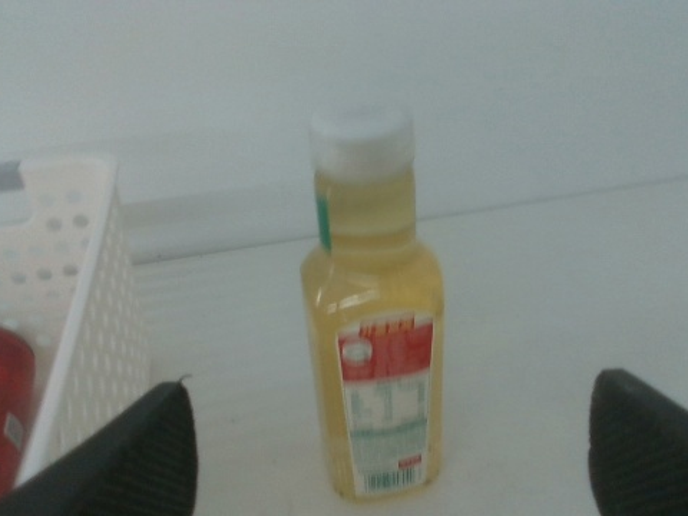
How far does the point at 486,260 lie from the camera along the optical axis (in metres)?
0.516

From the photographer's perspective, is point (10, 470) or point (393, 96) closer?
point (10, 470)

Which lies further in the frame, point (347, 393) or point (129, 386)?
point (129, 386)

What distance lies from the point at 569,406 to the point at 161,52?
1.152ft

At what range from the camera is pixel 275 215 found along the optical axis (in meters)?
0.544

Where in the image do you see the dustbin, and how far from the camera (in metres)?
(99, 316), 0.286 metres

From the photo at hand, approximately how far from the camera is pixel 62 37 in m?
0.433

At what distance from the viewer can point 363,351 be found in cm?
27.2

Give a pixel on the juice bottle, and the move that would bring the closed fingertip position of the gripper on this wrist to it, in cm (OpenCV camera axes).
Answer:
[370,344], offset (0.1, 0.7, 15.2)

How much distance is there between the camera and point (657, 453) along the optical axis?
0.297ft

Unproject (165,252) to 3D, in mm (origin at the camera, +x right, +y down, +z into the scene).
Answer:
(-148, -4, 549)

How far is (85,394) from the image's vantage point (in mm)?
254

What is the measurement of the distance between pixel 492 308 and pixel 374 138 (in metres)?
0.267

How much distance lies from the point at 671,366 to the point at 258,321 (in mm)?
281

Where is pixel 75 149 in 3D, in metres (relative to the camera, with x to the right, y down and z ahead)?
(-0.193, -0.078, 0.482)

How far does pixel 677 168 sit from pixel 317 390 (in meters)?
0.435

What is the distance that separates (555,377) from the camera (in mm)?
405

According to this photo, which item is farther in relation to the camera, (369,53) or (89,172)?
(369,53)

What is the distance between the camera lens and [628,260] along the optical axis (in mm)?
500
